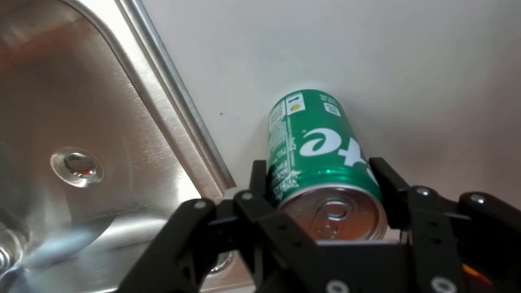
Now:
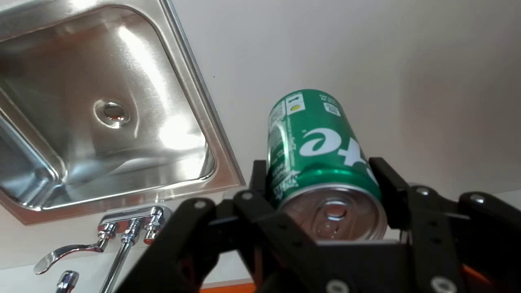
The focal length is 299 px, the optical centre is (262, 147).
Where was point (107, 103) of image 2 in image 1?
[70, 154]
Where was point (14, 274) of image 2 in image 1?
out of view
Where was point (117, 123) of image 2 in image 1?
[85, 180]
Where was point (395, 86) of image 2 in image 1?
out of view
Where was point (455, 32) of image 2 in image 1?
out of view
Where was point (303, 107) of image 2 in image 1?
moved
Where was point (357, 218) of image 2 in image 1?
moved
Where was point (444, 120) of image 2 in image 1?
out of view
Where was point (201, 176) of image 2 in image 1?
hidden
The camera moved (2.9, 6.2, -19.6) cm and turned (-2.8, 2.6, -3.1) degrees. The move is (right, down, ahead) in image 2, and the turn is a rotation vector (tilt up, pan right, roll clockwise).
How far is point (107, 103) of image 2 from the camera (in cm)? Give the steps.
Same point in image 1: (70, 154)
Lens distortion: small
Without the rotation = (70, 154) rotated by (2.8, -2.6, 3.1) degrees = (50, 128)
Disparity in x = 50 - 107 = -57 px
Pixels from centre = 50 - 262 = -212 px
Depth = (focal length * move right - pixels from centre * move ahead) / disparity = (299 * 2.9 - (-212) * (-19.6)) / (-57) = (867.1 - 4155.2) / (-57) = -3288.1 / (-57) = 57.7 cm
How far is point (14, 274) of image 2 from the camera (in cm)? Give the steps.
Same point in image 1: out of view, so can't triangulate
Depth by eye ~ 67.3 cm
